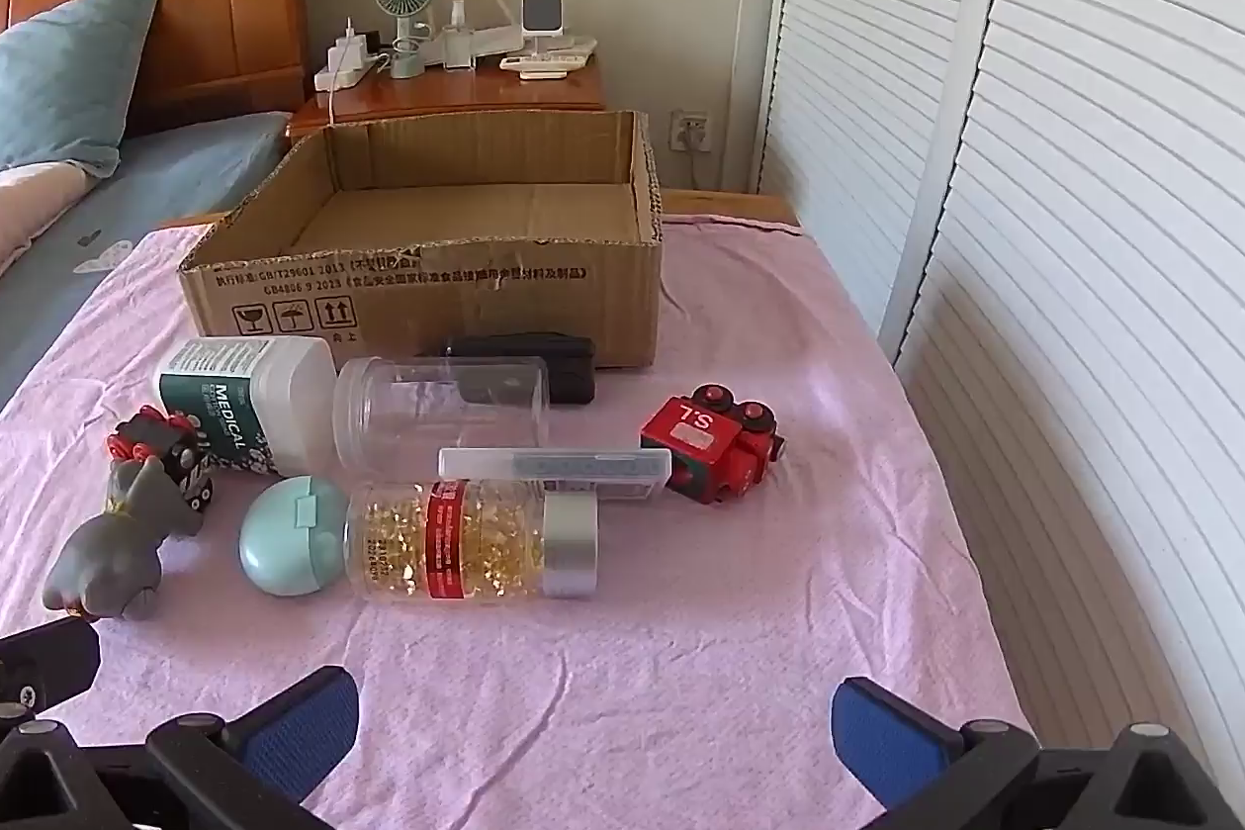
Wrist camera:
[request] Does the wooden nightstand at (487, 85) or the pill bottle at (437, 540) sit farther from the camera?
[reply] The wooden nightstand
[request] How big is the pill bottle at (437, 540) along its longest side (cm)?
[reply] 9.2 cm
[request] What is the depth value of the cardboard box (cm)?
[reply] 33.3 cm
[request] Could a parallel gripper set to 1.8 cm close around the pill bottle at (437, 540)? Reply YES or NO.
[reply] NO
